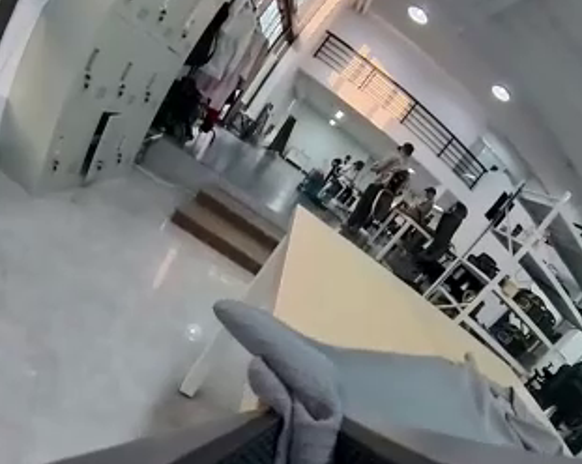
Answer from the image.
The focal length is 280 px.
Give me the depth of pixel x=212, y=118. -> 3.131 meters
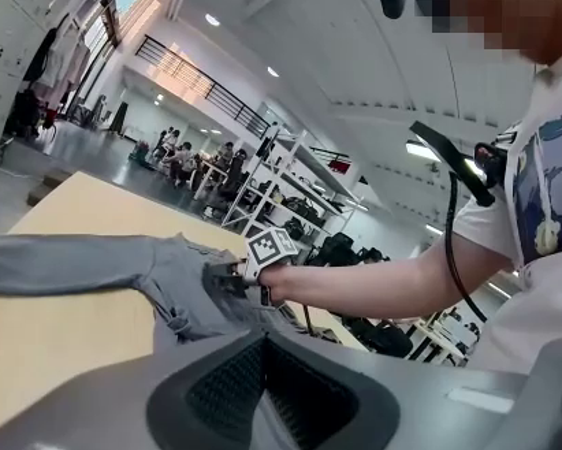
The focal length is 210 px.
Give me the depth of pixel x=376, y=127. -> 3.028 meters
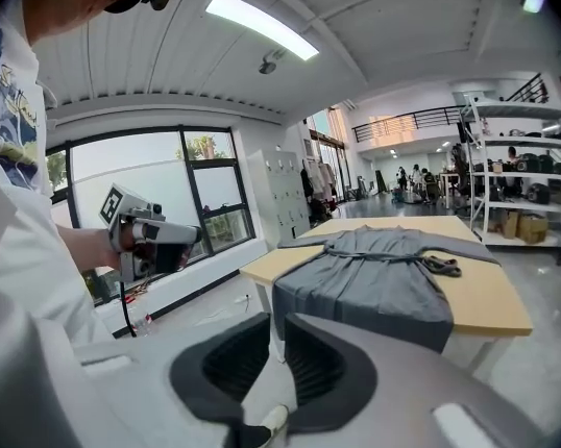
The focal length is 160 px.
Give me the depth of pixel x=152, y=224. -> 0.195 meters
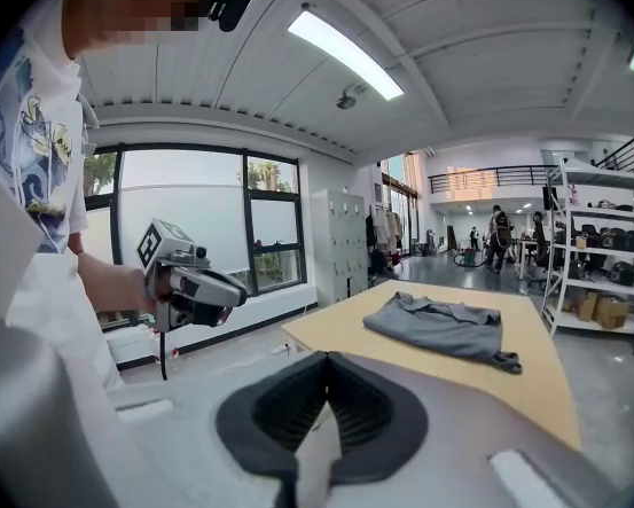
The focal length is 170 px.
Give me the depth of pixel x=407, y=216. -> 5.603 meters
